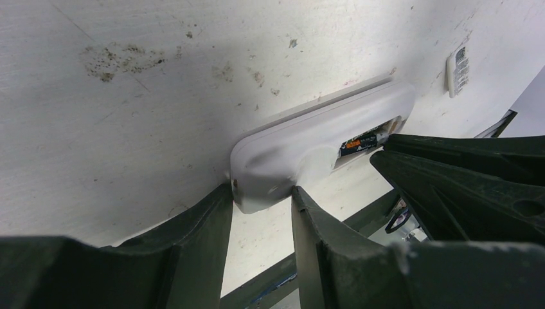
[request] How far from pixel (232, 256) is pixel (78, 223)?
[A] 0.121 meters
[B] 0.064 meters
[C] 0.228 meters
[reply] [A]
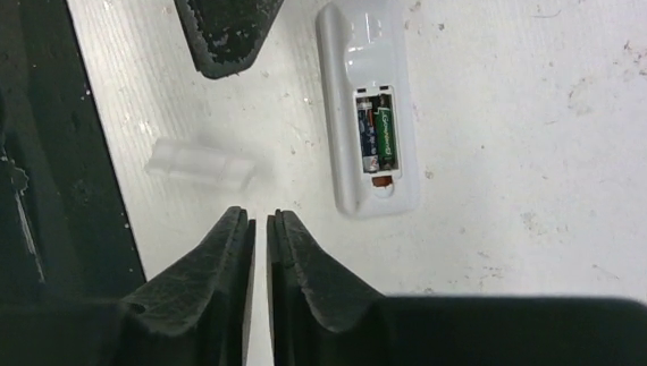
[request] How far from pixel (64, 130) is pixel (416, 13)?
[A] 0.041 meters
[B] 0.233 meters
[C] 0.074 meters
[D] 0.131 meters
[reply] [B]
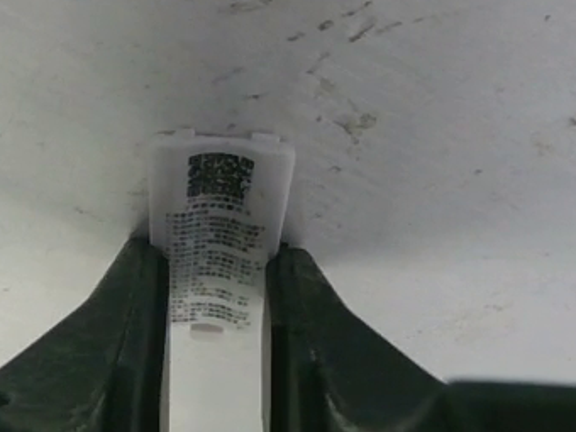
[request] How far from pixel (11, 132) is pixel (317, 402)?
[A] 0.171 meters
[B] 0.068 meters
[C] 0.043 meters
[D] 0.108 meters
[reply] [B]
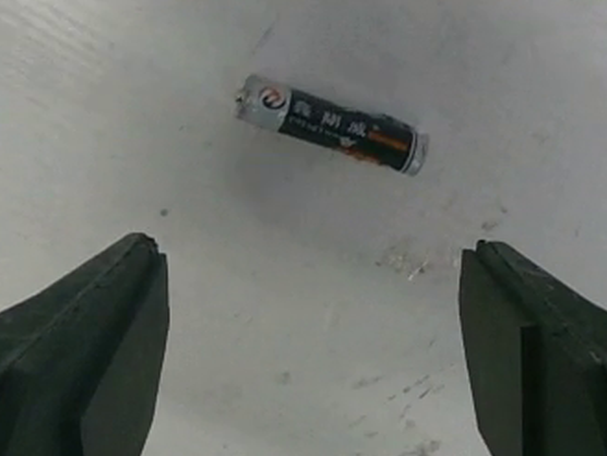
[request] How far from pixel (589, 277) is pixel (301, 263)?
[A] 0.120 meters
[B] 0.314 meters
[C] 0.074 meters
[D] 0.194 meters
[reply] [C]
